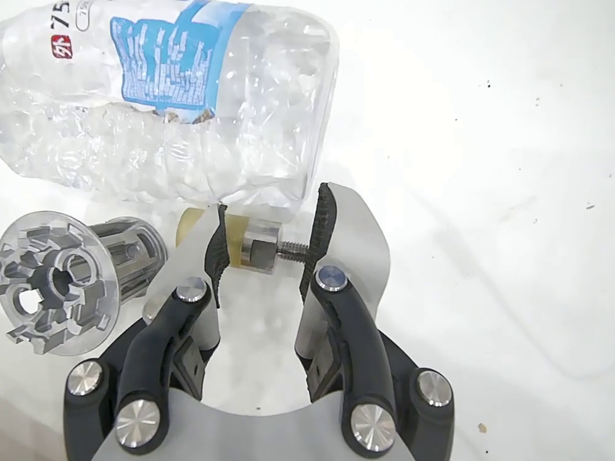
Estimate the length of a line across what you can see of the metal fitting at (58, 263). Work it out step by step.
Real size ≈ 5.1 cm
Endpoints: (11, 224), (118, 313)
Apparent size = √((118 - 11)² + (313 - 224)²) = 139 px
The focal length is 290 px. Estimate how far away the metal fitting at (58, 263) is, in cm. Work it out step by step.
Distance = focal length · real size / apparent size = 290 · 5.1 / 139 = 10.6 cm
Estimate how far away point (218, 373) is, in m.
0.159
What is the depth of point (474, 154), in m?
0.125
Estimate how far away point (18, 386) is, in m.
0.184
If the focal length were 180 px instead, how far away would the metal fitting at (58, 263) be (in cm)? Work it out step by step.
Distance = focal length · real size / apparent size = 180 · 5.1 / 139 = 6.6 cm
